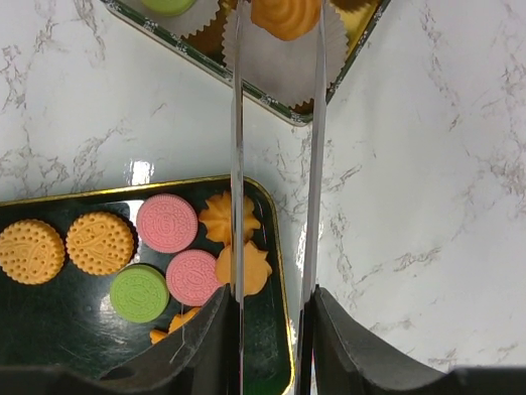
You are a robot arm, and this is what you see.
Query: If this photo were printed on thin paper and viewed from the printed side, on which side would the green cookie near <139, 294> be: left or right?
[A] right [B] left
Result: [B] left
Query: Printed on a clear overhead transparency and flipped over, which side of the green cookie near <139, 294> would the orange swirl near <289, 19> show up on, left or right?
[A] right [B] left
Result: [B] left
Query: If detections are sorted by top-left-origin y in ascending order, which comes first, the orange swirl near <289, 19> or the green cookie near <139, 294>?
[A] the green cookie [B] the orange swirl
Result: [B] the orange swirl
